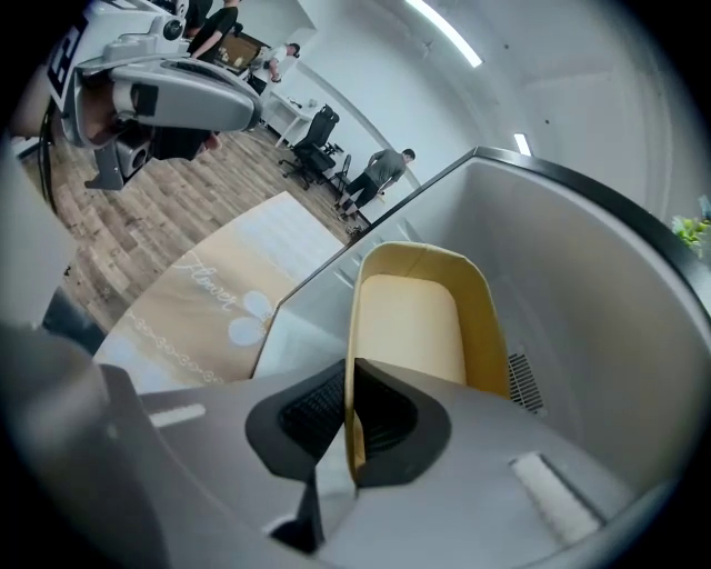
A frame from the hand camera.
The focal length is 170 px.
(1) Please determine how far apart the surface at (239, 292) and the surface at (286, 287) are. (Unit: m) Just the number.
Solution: 0.13
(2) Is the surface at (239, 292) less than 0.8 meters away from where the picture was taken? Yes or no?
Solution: Yes.
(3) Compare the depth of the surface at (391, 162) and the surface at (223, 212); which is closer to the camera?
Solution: surface at (223, 212)
